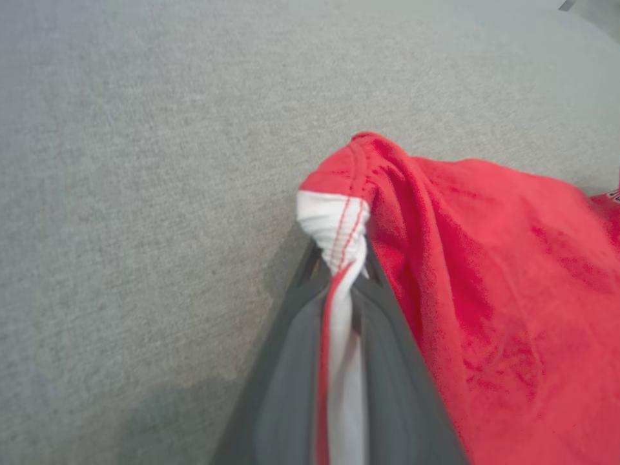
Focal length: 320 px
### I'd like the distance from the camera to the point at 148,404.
4.5 inches

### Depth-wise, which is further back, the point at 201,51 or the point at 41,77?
the point at 201,51

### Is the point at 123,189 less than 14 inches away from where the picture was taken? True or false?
true

